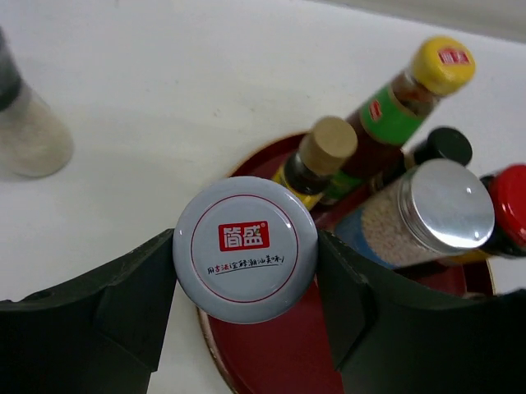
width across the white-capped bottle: 2 in
